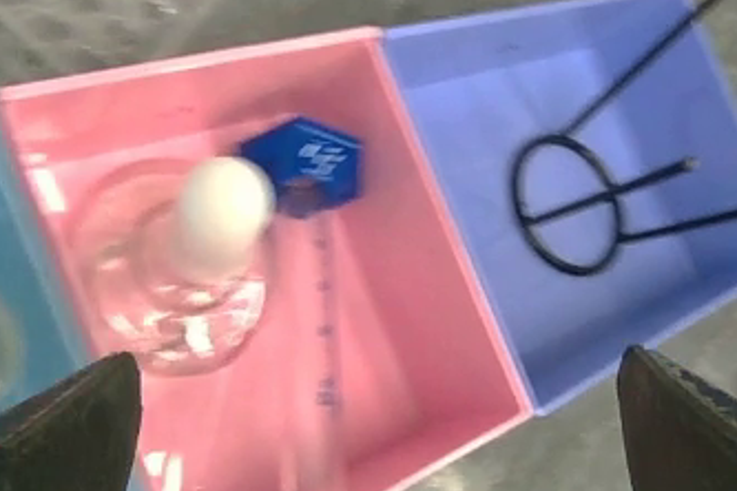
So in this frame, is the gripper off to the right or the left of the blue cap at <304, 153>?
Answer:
right
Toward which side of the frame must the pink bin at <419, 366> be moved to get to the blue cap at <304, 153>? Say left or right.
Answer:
left
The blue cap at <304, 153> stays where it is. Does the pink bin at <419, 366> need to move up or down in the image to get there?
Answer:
up
